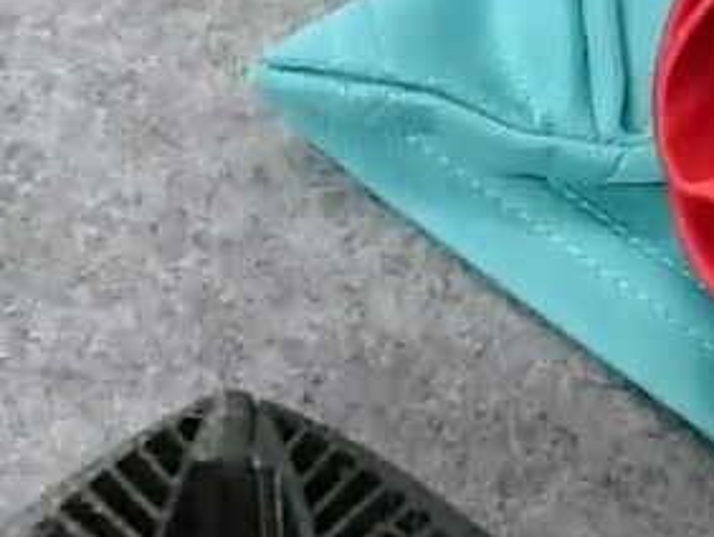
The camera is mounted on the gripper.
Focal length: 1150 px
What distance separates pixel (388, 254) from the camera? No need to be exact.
approximately 0.16 m
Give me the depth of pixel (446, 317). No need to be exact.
approximately 0.15 m
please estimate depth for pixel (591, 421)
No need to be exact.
approximately 0.15 m
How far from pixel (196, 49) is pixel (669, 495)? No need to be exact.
approximately 0.09 m
